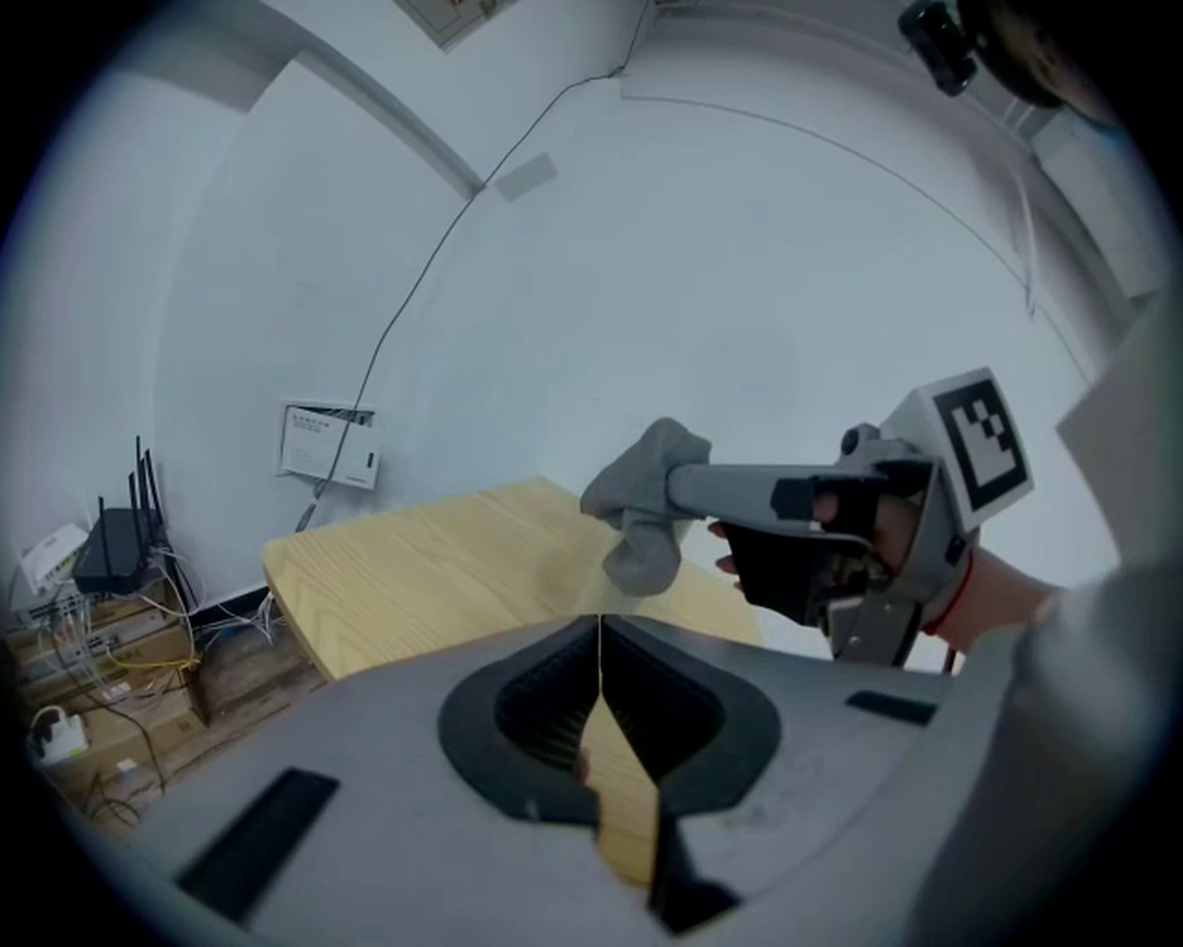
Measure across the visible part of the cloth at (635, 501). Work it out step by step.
Physical size ~ 6.6 cm
Opposite edges: (588, 486), (690, 520)
Apparent size = sqrt((690 - 588)**2 + (520 - 486)**2) = 108 px
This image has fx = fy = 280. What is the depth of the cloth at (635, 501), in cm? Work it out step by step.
Distance = focal length * physical size / apparent size = 280 * 6.6 / 108 = 17.1 cm
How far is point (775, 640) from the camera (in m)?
0.562
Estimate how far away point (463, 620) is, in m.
0.238
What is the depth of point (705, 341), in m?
0.587
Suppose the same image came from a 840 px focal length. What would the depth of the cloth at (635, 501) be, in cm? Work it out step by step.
Distance = focal length * physical size / apparent size = 840 * 6.6 / 108 = 51.3 cm
